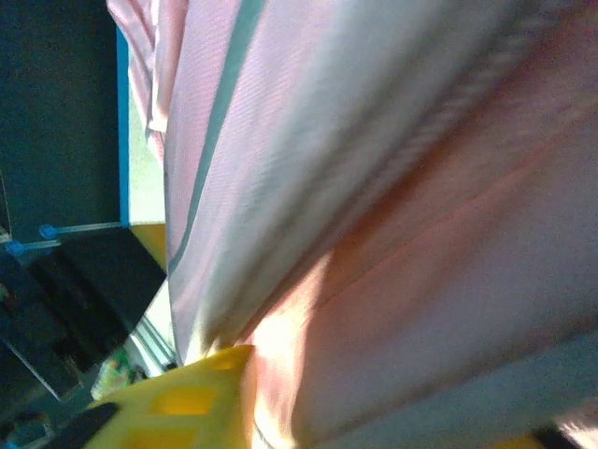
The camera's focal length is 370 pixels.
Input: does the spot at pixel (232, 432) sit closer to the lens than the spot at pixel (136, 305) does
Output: yes
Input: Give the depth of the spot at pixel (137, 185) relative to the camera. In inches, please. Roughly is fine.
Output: The camera is 18 inches from the spot at pixel (137, 185).
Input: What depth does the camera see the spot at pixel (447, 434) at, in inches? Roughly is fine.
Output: About 2 inches from the camera.
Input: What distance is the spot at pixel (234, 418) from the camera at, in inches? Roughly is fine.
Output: Around 3 inches.
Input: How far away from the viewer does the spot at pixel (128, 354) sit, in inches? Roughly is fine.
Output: Roughly 23 inches from the viewpoint.
